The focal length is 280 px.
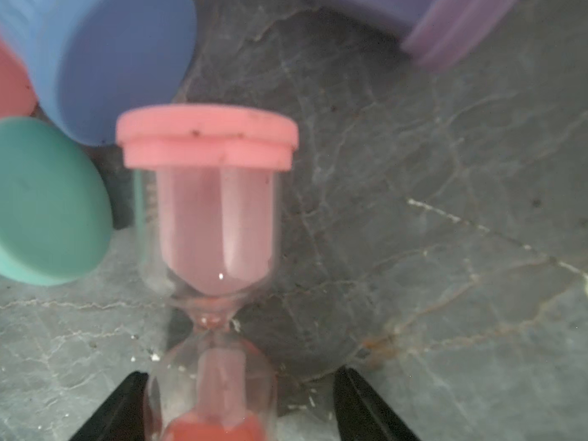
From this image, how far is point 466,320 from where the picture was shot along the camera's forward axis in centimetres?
9.7

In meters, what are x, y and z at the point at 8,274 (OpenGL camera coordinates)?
(-0.070, -0.012, -0.057)

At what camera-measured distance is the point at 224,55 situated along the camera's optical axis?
0.086 meters

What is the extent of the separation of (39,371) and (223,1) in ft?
0.491

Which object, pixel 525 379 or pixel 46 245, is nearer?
pixel 46 245

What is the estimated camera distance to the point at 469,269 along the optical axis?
9.5 cm

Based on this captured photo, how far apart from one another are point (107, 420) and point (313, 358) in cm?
6.4

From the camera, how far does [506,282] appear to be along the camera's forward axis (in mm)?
96

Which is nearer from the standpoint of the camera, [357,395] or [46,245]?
[46,245]

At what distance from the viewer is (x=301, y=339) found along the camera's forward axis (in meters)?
0.098

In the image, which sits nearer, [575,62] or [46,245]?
[46,245]

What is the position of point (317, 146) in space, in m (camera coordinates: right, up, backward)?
(0.007, 0.021, -0.090)

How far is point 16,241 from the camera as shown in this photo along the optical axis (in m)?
0.055

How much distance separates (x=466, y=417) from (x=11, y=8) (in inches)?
6.60

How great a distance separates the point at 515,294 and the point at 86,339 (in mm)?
148

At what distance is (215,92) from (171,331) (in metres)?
0.080

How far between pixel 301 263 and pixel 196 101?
0.197ft

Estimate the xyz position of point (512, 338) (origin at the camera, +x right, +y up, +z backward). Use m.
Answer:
(0.064, -0.033, -0.098)

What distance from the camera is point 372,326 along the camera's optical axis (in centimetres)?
9.8

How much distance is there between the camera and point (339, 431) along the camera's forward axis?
96 mm

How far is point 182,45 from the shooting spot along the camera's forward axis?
73mm
